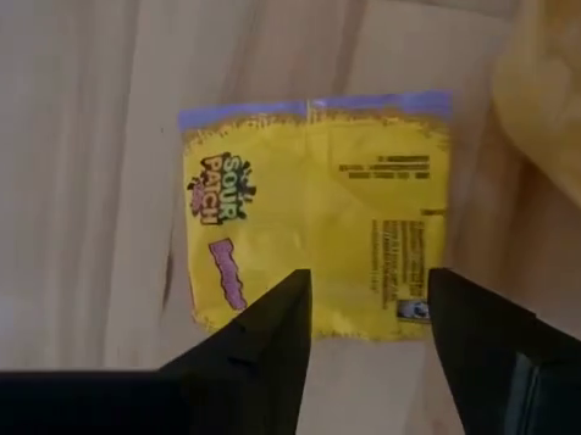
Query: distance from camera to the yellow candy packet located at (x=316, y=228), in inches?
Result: It's 4.5 in away.
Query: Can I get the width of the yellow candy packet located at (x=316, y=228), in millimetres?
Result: About 78 mm.
